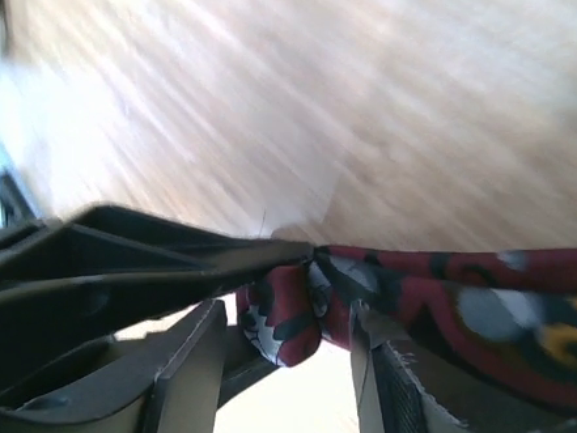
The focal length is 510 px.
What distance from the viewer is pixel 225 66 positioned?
0.199 m

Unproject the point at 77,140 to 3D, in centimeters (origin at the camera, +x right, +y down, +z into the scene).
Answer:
(-14.4, -5.2, 35.5)

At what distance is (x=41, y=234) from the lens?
15.8 cm

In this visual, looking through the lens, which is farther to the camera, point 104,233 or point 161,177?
point 161,177

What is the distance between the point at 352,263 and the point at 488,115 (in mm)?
59

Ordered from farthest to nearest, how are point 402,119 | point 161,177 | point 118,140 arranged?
point 118,140 → point 161,177 → point 402,119

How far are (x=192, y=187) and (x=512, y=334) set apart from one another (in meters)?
0.166

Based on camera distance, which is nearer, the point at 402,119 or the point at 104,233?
the point at 402,119

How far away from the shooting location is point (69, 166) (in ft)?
1.270

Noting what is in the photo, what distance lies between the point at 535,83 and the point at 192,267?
0.105 m

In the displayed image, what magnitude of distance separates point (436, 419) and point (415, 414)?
10 mm

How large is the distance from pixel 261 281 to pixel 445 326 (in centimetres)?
6.1

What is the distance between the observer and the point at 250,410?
0.254 m

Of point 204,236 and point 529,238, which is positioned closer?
point 529,238

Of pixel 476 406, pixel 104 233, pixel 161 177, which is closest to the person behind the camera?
pixel 476 406

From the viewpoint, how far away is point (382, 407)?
0.332 feet

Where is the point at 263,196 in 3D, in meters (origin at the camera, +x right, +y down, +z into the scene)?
(-0.010, -0.007, 0.200)

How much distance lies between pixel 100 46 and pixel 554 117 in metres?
0.250

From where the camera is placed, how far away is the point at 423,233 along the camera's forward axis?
0.144 m

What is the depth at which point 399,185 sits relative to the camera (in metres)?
0.147

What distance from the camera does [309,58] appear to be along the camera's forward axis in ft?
0.535

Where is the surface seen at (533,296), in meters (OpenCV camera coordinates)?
(0.054, 0.017, 0.110)

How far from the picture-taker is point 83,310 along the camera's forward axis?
12.6cm
